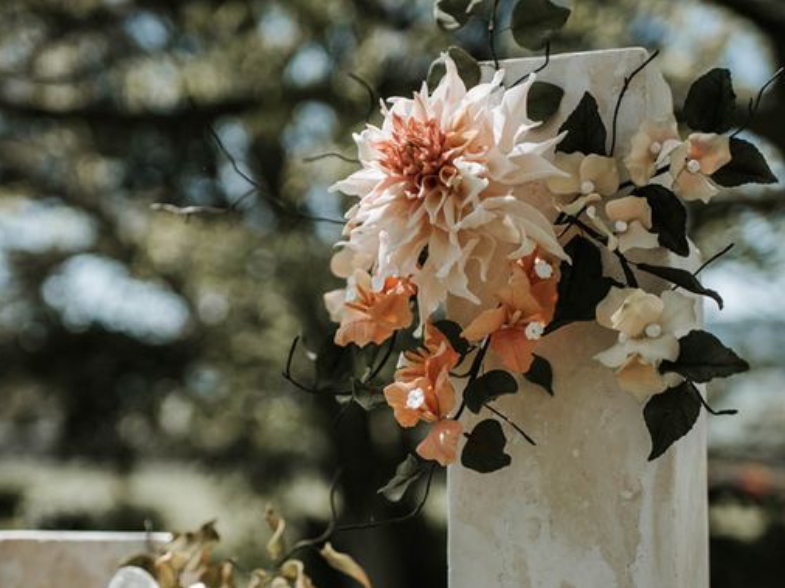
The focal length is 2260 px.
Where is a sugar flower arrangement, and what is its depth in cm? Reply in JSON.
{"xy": [525, 245], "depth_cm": 101.1}
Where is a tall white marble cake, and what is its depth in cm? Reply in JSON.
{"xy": [590, 545], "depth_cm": 105.6}
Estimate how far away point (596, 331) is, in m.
1.054
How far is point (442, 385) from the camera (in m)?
1.037
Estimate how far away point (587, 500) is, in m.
1.058
